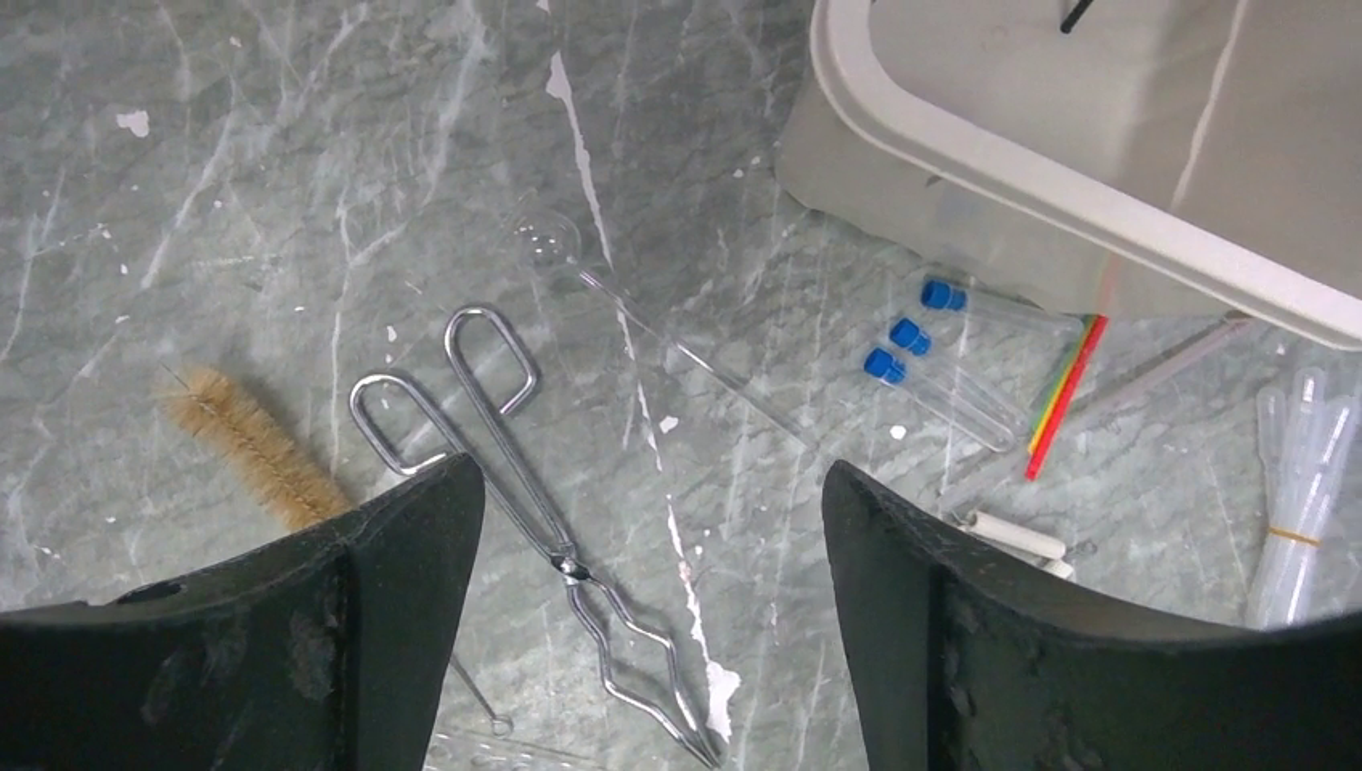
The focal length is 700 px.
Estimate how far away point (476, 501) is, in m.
0.145
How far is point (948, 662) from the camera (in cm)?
8.1
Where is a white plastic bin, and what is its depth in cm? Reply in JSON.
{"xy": [1028, 177], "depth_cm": 18.9}
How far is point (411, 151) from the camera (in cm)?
30.5
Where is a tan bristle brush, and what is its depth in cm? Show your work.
Pixel: (240, 442)
Endpoints: (235, 471), (279, 425)
Size in the image = sqrt((279 - 235)**2 + (471 - 425)**2) = 64 px
Physical size ~ 2.4 cm
Depth = focal length * physical size / size in the image = 700 * 2.4 / 64 = 26.2 cm
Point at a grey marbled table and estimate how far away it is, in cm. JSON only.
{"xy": [240, 193], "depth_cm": 29.5}
